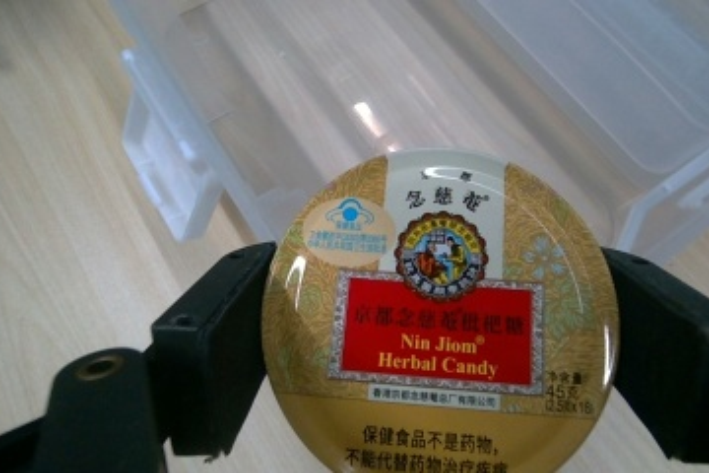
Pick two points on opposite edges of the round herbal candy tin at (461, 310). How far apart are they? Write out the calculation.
Real span ≈ 6.4 cm
Endpoints: (265, 308), (617, 313)
Apparent span = √((617 - 265)² + (313 - 308)²) = 352 px
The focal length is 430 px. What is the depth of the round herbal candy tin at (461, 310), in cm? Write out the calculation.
Depth = focal length · real span / apparent span = 430 · 6.4 / 352 = 7.8 cm
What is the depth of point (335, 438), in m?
0.074
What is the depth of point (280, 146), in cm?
27.3
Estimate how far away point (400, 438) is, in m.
0.073
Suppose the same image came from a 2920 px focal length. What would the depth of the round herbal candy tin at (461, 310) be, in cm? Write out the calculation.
Depth = focal length · real span / apparent span = 2920 · 6.4 / 352 = 53.1 cm
